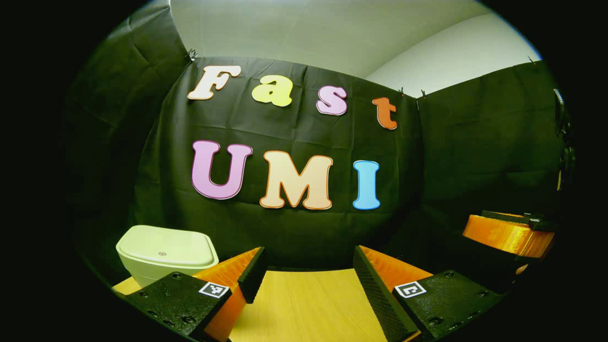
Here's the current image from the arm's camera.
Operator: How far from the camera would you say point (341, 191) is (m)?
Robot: The camera is 0.809m from point (341, 191).
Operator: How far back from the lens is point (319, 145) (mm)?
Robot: Point (319, 145) sits about 840mm away.
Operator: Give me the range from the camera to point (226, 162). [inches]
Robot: Point (226, 162) sits about 29.3in away.
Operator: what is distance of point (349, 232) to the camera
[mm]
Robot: Its depth is about 781mm.
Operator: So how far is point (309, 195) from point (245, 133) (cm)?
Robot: Estimated: 45.2cm.
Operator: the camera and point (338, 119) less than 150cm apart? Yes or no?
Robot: yes
